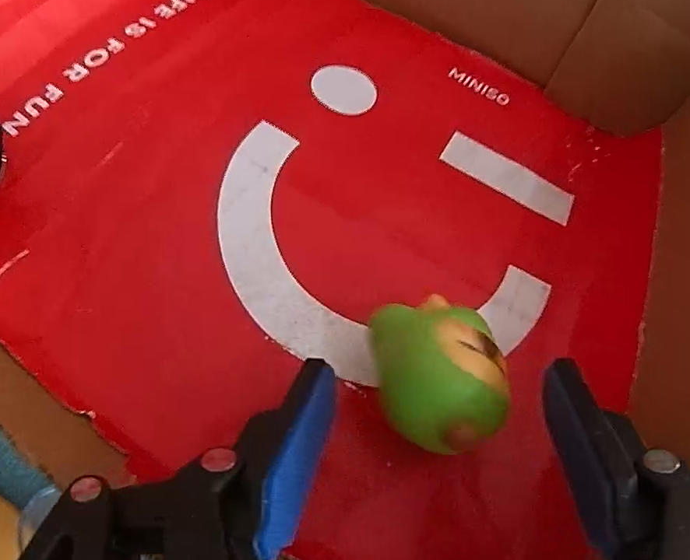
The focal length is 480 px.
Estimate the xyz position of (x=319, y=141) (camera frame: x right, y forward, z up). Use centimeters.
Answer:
(-1.2, 19.3, 5.7)

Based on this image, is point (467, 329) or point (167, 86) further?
point (167, 86)

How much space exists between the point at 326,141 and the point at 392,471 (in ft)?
0.429

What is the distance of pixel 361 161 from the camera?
0.192 m

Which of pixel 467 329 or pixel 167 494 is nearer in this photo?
pixel 167 494

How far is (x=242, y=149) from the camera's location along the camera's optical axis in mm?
183

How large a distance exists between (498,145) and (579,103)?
0.205ft

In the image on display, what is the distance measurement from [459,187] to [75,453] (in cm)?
17.5

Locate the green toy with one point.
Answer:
[441,378]

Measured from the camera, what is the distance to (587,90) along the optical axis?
0.214m

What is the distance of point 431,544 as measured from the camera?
0.412 ft

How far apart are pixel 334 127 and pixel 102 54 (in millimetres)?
128

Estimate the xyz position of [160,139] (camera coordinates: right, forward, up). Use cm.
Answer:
(-7.7, 17.9, 5.5)

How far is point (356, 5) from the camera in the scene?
243 millimetres

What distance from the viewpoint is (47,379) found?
12.8 centimetres

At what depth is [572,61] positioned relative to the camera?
0.207m

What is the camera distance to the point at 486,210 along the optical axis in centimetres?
19.3

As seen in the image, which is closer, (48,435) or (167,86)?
(48,435)
